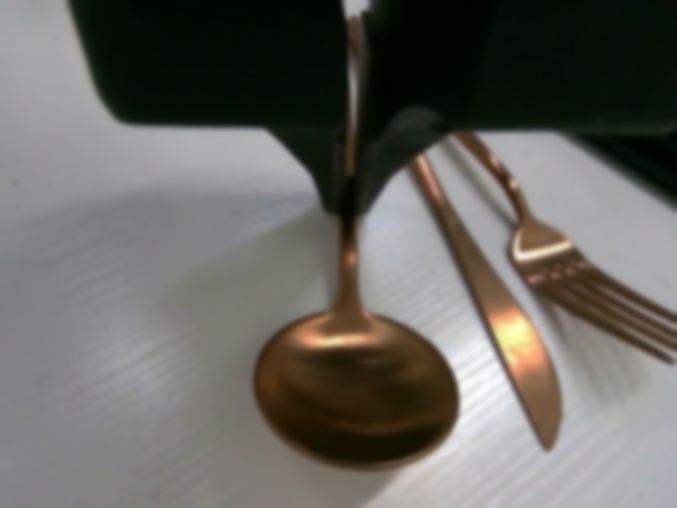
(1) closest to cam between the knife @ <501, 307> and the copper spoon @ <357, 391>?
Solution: the copper spoon
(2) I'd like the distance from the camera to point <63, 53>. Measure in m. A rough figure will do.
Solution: 0.19 m
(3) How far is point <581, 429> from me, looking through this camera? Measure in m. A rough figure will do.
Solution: 0.11 m
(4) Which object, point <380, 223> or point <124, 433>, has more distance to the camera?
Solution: point <380, 223>
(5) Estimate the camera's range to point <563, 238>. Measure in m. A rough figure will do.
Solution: 0.15 m
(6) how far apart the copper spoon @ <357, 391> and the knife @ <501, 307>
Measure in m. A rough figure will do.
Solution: 0.06 m
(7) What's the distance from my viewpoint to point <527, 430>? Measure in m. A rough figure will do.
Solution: 0.11 m
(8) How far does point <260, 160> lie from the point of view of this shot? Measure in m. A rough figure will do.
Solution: 0.16 m
